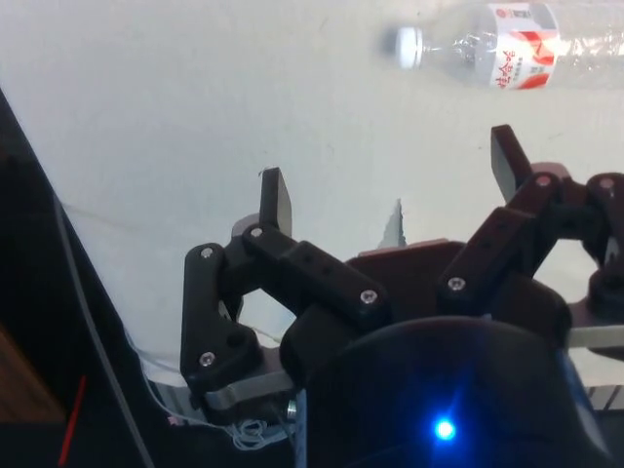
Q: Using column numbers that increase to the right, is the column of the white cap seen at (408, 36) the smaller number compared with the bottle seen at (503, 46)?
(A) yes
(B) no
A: A
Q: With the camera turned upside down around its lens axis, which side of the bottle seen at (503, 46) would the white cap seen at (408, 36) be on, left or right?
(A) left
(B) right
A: B
